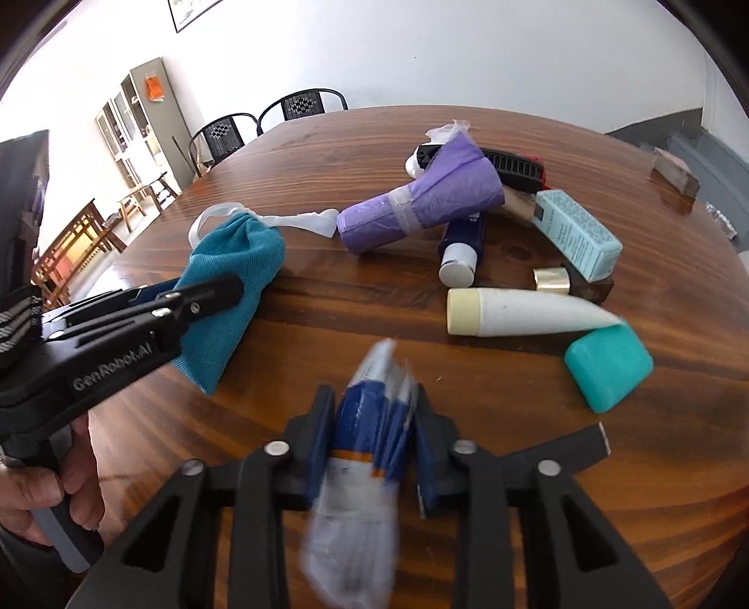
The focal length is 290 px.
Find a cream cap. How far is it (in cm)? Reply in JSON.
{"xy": [464, 301], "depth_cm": 11.9}
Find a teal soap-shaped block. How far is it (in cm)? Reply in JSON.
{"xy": [607, 362], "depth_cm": 9.5}
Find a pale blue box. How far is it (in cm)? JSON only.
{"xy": [581, 237], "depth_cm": 11.4}
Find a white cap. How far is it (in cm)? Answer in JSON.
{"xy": [458, 261], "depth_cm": 14.1}
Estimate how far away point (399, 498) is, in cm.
9.6
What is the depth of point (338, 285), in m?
0.17
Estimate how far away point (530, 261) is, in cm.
16.0
